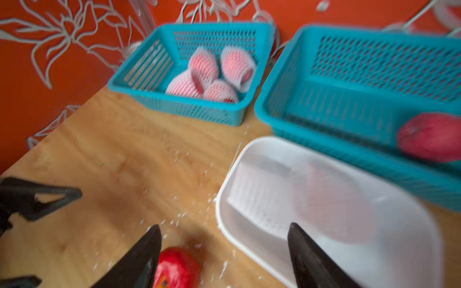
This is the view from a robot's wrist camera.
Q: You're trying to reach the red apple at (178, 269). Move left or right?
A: Left.
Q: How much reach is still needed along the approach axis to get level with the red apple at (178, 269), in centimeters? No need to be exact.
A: 6 cm.
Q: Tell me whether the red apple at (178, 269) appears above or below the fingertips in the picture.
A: Below.
